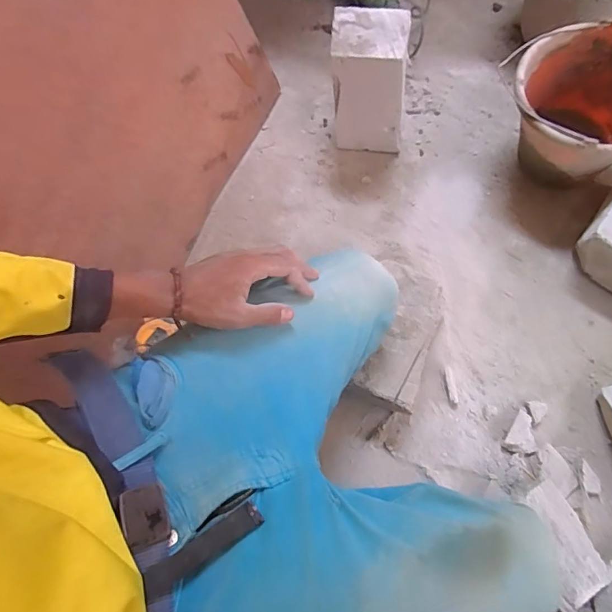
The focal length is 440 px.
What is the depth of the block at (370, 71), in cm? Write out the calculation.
Edge pixels: (372, 8), (362, 151)
Actual size ≈ 24.9 cm
Apparent size = sqrt((372 - 362)^2 + (151 - 8)^2) = 143 px
Distance from the camera = focal length * actual size / apparent size = 440 * 24.9 / 143 = 76.6 cm
